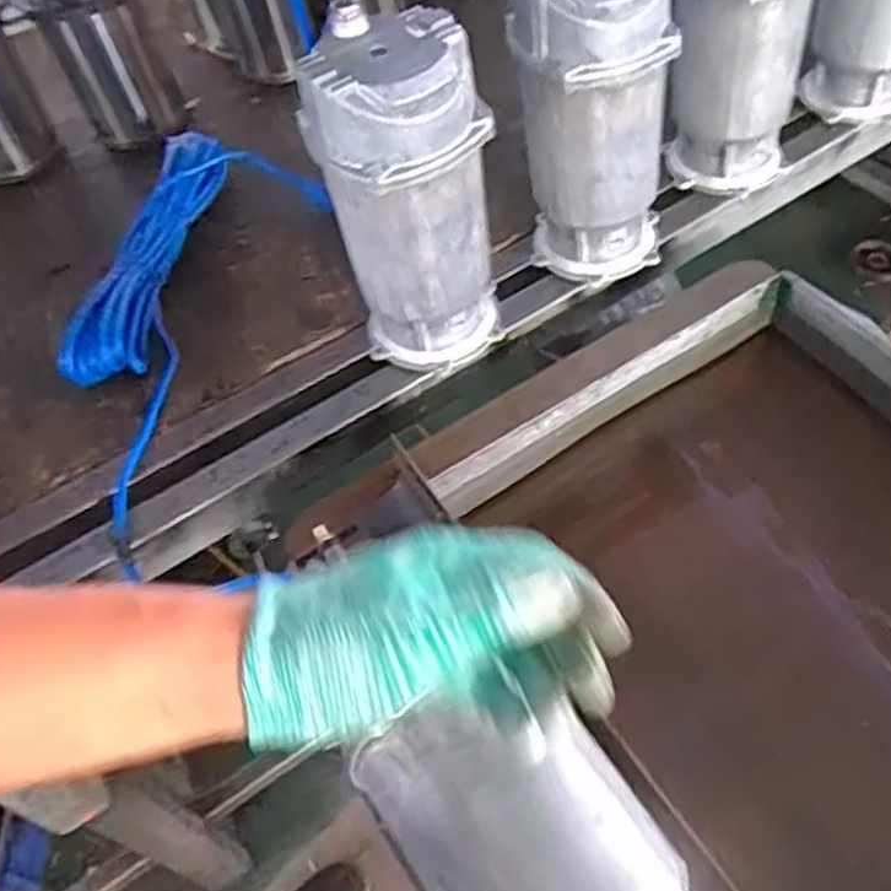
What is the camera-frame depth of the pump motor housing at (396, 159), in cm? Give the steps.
Opposite edges: (345, 0), (468, 363)
Real size across the line of sight ~ 33.2 cm
Apparent size = sqrt((468 - 345)**2 + (363 - 0)**2) = 383 px
Focal length ~ 840 px
Distance = focal length * real size / apparent size = 840 * 33.2 / 383 = 72.8 cm
